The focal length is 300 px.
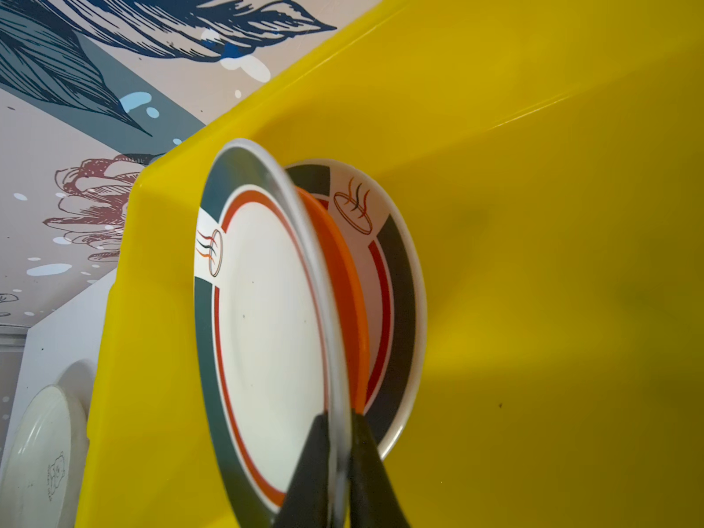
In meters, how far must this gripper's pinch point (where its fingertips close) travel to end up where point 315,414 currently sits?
0.04

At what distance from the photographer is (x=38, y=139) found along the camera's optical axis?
9.88 inches

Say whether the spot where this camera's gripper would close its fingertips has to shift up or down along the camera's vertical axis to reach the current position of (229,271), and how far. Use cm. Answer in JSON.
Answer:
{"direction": "up", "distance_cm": 4.5}

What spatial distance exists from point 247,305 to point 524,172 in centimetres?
17.4

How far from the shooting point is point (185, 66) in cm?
22.7

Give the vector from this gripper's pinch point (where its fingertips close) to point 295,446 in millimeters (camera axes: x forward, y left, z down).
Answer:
(48, 22, 33)

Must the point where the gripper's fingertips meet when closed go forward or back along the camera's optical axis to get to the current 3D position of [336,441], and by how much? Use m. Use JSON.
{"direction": "back", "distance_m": 0.018}

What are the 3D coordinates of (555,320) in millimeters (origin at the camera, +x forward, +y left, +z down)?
(152, -100, 26)

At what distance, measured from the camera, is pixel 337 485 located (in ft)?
0.24

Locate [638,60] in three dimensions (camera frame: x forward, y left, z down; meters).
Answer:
(0.147, -0.136, -0.091)

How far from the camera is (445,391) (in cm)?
16.8

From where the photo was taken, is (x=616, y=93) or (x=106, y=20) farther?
(x=106, y=20)

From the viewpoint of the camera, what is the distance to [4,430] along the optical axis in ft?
1.69

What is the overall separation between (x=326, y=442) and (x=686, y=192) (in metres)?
0.18

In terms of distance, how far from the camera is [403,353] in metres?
0.13

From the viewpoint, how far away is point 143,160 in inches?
11.56

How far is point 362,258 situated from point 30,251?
0.49 meters

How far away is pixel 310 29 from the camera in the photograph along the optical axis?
0.734ft

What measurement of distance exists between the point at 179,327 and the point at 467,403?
0.20 metres

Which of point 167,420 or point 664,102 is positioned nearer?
point 664,102

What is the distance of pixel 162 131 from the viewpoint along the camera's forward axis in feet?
0.89

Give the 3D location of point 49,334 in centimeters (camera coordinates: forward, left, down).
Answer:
(47.7, 51.1, 11.1)

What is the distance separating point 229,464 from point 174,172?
0.585 feet

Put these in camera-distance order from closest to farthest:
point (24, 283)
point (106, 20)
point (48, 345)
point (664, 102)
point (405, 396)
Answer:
1. point (405, 396)
2. point (664, 102)
3. point (106, 20)
4. point (24, 283)
5. point (48, 345)

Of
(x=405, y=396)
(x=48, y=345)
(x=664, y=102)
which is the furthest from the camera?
(x=48, y=345)

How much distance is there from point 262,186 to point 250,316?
0.247ft

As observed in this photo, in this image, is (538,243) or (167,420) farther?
(167,420)
